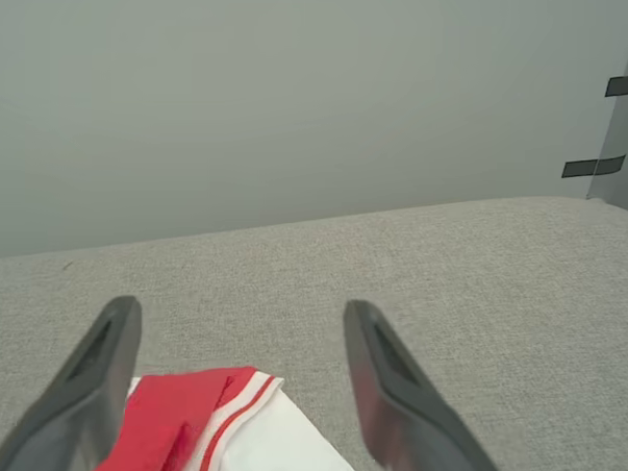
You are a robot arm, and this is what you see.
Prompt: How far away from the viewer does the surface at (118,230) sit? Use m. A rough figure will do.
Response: About 0.64 m from the camera.

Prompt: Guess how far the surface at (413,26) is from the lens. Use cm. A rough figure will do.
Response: Roughly 54 cm.

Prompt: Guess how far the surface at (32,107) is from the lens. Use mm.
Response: 542 mm.

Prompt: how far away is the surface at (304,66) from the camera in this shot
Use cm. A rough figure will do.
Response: I'd estimate 55 cm.

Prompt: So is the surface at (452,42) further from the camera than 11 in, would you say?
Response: yes

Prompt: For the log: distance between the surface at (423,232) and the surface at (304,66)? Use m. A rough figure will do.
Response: approx 0.24 m

